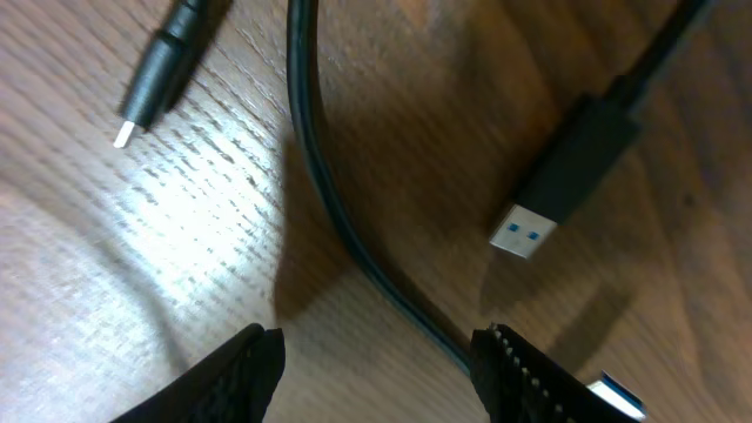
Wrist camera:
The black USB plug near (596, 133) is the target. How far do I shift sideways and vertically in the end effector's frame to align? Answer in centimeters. 4.8cm to the right, 5.1cm up.
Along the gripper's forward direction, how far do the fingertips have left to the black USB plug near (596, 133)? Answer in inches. Approximately 0.4in.
